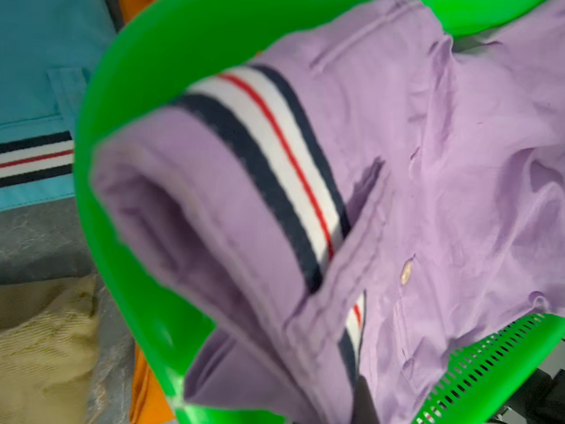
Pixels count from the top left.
the point at (413, 60) camera depth: 99 mm.
distant one of the point at (63, 108), the point at (341, 70): The point at (63, 108).
distance camera to the point at (550, 1): 139 mm.
the point at (554, 303) vs the point at (445, 136) farther: The point at (554, 303).
